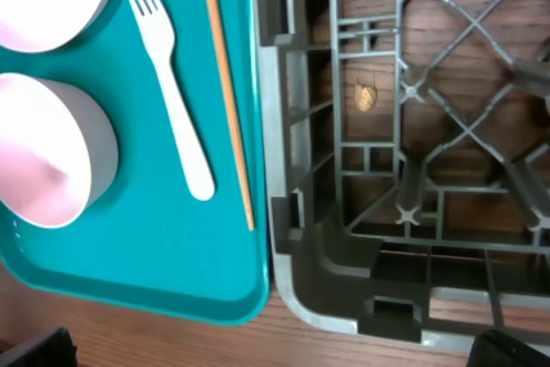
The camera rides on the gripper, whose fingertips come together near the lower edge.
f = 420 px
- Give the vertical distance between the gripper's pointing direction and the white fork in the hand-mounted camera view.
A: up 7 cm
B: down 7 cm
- A
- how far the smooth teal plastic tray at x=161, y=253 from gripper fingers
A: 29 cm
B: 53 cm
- A
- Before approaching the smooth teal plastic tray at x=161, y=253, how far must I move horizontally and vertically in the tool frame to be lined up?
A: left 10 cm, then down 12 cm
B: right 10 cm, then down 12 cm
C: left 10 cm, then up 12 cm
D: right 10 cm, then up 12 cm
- A
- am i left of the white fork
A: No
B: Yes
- A
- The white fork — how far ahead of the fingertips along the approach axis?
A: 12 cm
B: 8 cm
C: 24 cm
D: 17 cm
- C
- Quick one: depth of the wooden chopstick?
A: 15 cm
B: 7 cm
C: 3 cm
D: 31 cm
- D
